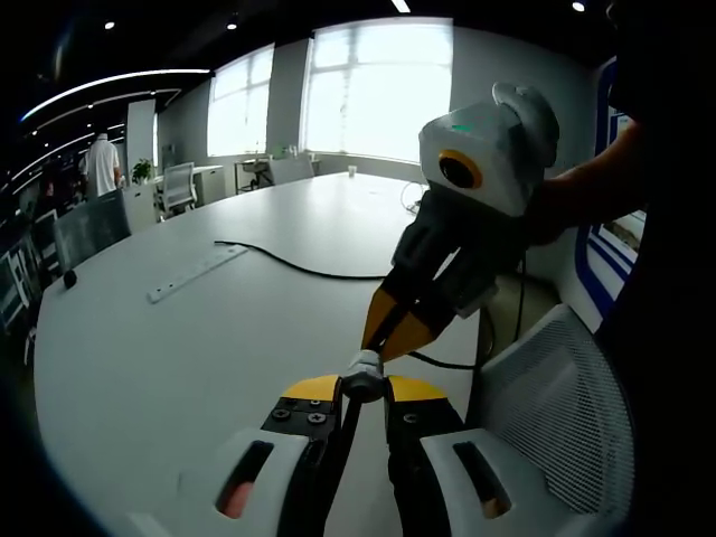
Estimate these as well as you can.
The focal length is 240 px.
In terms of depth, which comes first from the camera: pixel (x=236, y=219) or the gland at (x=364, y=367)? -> the gland at (x=364, y=367)
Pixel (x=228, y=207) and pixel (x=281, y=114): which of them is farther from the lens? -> pixel (x=281, y=114)
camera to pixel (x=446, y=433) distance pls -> 6.1 cm
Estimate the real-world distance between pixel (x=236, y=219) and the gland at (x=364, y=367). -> 84.3 cm
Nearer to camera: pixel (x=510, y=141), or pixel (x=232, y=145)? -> pixel (x=510, y=141)
